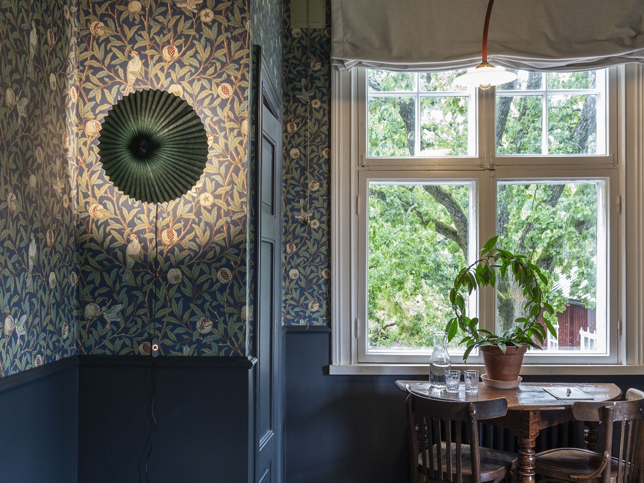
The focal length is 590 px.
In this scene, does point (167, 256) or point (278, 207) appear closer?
point (167, 256)

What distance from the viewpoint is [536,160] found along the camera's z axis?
11.2ft

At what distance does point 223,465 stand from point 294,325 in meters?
1.15

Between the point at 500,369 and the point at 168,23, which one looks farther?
the point at 500,369

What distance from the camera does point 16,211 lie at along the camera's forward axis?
1.98 metres

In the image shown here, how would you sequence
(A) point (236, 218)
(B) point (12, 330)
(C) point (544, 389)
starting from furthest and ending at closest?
1. (C) point (544, 389)
2. (A) point (236, 218)
3. (B) point (12, 330)

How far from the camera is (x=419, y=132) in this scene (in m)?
3.51

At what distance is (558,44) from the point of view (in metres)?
3.33

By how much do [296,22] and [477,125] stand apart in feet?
4.01

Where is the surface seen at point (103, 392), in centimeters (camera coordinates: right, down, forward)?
(-89, 61, 243)

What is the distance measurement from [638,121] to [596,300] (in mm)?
1063

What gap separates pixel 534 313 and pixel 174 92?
2071 millimetres

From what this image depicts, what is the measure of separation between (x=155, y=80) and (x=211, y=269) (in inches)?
32.1

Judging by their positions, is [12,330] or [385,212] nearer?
[12,330]

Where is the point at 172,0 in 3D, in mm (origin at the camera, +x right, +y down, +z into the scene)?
(-620, -996, 2463)

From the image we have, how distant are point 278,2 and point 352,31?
0.45 meters

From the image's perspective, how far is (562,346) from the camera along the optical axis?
3471mm

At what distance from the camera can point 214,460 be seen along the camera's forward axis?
241 centimetres

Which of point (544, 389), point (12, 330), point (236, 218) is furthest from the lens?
point (544, 389)

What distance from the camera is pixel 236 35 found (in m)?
2.45

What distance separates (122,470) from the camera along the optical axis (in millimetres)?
2415

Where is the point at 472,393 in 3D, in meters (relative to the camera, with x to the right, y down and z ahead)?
(0.74, 0.74, 2.87)

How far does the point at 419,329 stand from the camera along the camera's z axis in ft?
11.5
